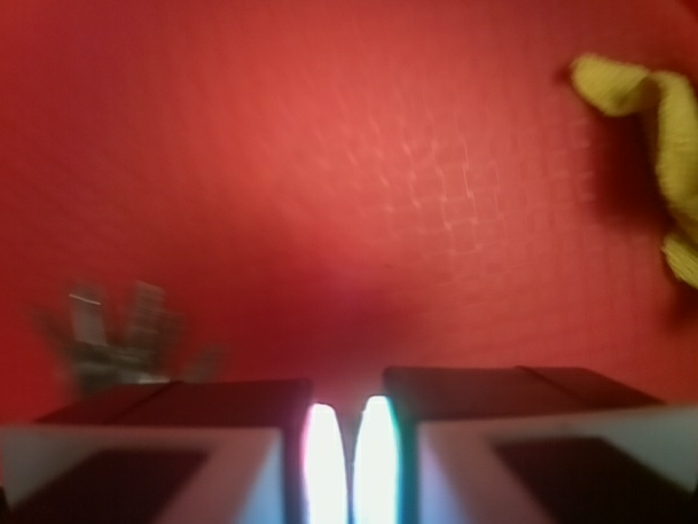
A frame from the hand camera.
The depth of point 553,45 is 10.9 cm.
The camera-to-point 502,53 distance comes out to 10.9 cm.
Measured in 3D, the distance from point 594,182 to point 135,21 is 14.8 cm.
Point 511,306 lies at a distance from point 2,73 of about 18.1 cm.
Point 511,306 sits 12.0 cm from the camera.
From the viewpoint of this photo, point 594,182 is 11.5 cm away.
